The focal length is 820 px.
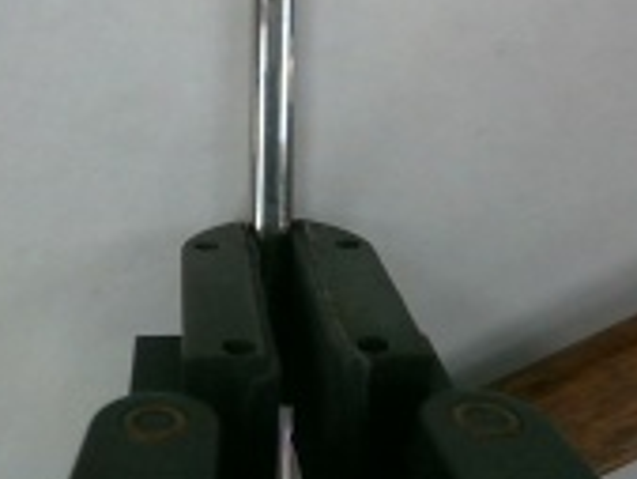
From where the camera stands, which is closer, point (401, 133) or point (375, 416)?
point (375, 416)

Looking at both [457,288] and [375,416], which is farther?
[457,288]

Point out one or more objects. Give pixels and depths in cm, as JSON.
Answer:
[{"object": "metal chopstick", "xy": [273, 9], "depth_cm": 10.3}]

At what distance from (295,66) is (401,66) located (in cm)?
1.3

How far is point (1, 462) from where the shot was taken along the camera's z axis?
4.31 inches

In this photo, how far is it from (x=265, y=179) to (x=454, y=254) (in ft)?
0.088

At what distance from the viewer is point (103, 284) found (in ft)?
0.350

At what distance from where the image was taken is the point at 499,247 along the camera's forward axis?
111 mm

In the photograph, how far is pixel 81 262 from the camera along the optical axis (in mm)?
106

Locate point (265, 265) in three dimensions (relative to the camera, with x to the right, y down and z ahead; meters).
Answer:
(-0.007, 0.003, 0.100)

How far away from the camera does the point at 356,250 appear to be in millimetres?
96

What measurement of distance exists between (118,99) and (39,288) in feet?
0.090

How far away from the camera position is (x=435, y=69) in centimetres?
10.6

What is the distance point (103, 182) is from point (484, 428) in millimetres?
61

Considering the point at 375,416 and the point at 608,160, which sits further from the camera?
the point at 608,160

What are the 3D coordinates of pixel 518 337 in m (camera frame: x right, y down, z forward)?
(0.026, 0.013, 0.113)

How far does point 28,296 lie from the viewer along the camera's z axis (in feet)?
0.348

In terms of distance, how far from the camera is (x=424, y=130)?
0.352 ft
